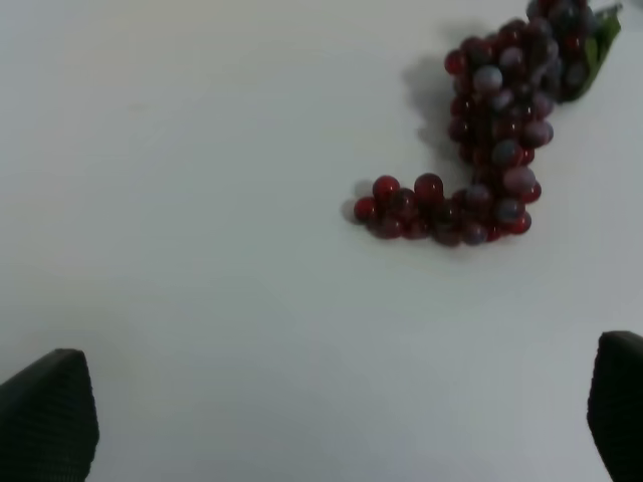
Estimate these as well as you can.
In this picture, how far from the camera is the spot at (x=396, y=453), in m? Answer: I'd say 0.349 metres.
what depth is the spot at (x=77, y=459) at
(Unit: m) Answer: The spot at (x=77, y=459) sits about 0.112 metres away.
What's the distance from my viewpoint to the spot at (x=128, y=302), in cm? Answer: Estimated at 37.4 centimetres.
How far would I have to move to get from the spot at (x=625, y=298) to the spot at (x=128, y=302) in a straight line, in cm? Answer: Estimated: 31.7 centimetres.
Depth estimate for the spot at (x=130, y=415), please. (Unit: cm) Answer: About 34.6 centimetres from the camera.
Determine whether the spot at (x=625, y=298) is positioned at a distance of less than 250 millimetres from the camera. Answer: No.
